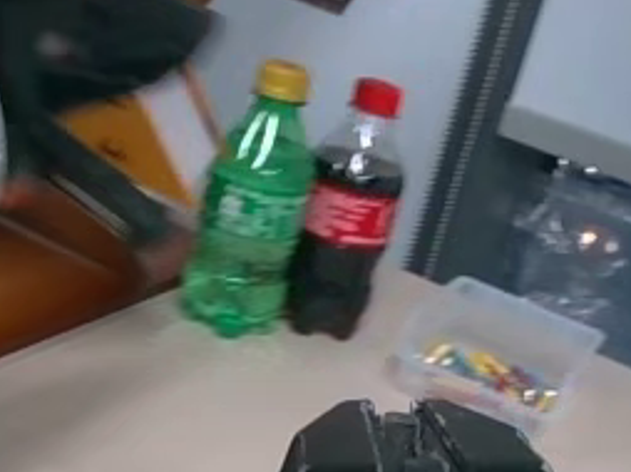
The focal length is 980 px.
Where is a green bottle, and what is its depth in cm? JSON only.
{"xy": [247, 197], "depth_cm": 55.2}
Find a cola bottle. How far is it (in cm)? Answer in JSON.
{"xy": [354, 212], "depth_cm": 58.1}
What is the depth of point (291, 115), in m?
0.561
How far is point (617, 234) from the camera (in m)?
1.002
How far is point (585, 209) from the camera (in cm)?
100.8
